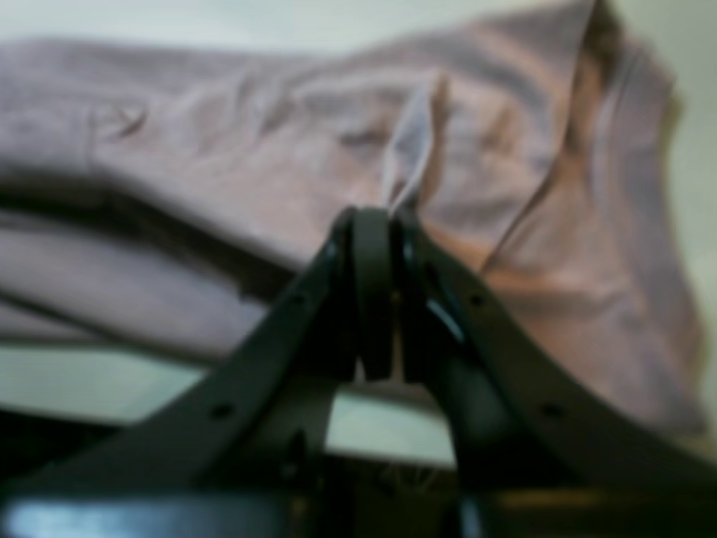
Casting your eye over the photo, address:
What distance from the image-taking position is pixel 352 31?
22.4 cm

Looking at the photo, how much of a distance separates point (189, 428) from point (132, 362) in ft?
0.513

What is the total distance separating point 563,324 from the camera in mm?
163

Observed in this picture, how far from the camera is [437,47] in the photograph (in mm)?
199

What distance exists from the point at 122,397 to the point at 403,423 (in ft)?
0.407

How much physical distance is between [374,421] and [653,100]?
0.657ft

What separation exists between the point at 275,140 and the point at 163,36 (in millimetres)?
110

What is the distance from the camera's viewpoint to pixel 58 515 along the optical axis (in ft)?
0.131

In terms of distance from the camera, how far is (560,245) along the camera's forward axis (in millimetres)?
170

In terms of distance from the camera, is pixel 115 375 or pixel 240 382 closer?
pixel 240 382

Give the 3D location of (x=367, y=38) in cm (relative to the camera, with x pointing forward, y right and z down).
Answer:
(22.2, 0.5, -12.5)

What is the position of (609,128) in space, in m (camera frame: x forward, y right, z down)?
(0.182, 0.117, -0.065)

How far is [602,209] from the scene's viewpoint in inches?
6.82

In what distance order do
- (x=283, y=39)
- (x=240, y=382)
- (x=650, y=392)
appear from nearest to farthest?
1. (x=240, y=382)
2. (x=650, y=392)
3. (x=283, y=39)

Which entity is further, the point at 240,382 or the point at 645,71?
the point at 645,71

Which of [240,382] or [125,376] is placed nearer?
[240,382]

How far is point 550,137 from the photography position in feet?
0.589

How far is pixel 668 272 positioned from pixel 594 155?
61mm

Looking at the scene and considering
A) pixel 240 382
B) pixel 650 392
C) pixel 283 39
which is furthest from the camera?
pixel 283 39

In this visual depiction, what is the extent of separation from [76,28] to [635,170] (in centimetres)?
31.6

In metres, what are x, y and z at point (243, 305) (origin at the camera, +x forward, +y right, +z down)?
(0.184, -0.050, 0.016)

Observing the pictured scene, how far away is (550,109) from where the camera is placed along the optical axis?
0.597 feet

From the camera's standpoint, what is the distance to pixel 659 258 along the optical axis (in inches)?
6.63
